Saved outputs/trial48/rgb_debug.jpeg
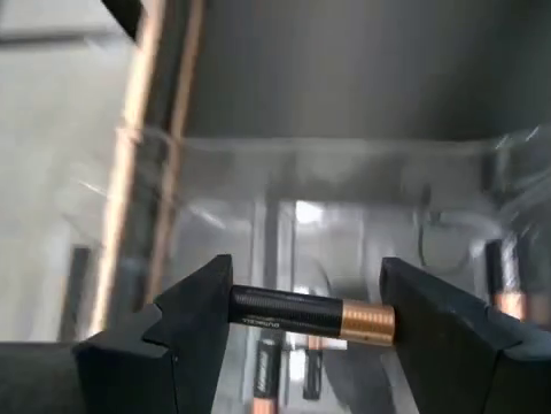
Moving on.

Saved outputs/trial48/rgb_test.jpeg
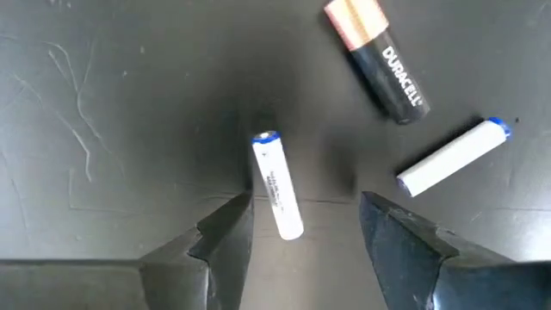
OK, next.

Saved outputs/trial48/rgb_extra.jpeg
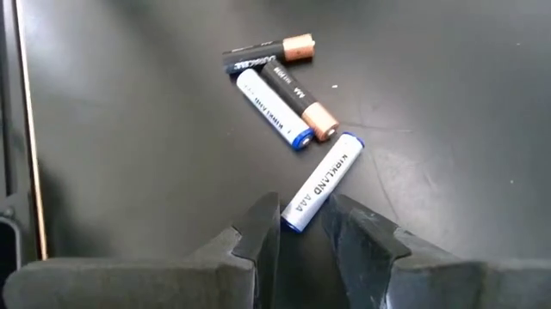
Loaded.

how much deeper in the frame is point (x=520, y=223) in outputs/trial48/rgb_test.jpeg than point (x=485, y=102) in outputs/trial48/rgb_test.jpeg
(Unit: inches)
0.9 inches.
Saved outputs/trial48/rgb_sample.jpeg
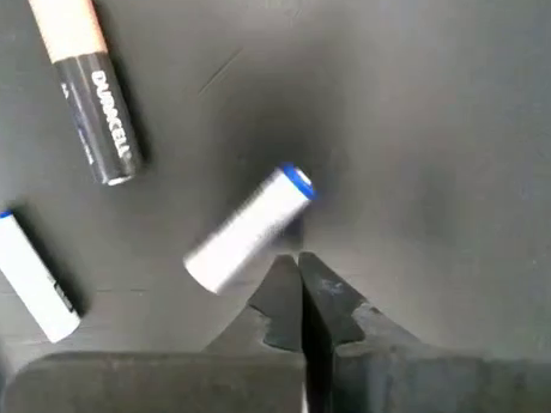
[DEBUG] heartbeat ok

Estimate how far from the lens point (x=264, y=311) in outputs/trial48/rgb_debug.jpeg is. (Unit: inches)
3.6 inches.
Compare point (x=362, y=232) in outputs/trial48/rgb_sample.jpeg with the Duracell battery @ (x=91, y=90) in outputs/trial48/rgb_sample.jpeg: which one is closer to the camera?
The Duracell battery @ (x=91, y=90) in outputs/trial48/rgb_sample.jpeg.
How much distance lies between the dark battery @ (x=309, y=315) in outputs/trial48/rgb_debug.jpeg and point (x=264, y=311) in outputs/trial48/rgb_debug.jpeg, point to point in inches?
0.4 inches.
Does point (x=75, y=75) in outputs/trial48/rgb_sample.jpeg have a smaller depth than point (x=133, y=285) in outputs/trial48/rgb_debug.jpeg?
Yes.
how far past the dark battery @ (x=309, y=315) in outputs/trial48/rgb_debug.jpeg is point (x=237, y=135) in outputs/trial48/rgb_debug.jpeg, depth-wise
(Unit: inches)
8.0 inches.
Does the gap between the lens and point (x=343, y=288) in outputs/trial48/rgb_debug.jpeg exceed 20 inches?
No.
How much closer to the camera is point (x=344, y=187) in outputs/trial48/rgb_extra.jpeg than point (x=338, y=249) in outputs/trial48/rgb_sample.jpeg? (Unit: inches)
0.9 inches.
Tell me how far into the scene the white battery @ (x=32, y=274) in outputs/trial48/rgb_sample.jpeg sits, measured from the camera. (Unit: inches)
4.4 inches.
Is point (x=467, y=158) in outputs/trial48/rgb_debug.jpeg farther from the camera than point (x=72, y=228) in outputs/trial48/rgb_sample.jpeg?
Yes.
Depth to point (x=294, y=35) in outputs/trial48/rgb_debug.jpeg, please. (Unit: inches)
12.2 inches.
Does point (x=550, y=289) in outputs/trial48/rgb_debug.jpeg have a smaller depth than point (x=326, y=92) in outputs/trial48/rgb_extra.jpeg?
No.
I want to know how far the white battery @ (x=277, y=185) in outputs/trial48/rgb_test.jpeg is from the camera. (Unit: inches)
4.1 inches.
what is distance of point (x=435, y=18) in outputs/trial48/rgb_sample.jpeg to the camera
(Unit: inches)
4.1 inches.
